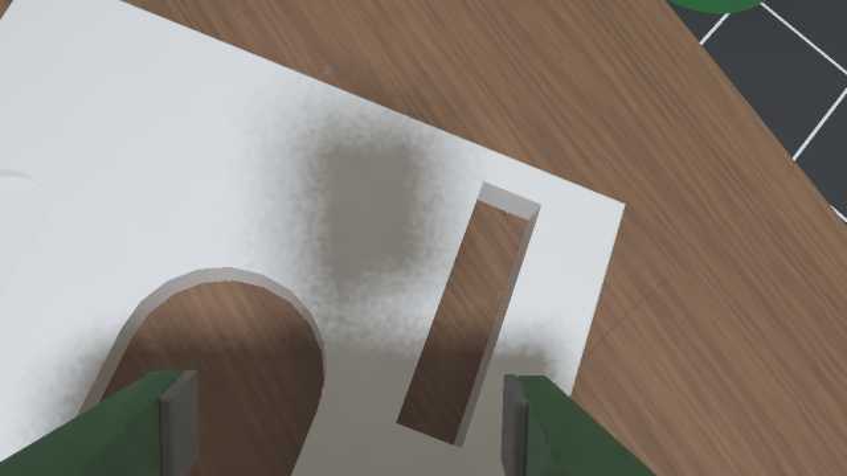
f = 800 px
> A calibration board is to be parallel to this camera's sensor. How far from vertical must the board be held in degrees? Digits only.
70
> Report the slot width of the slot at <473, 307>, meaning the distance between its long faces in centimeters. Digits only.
1.5
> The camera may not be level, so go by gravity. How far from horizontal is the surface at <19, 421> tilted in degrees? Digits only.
0
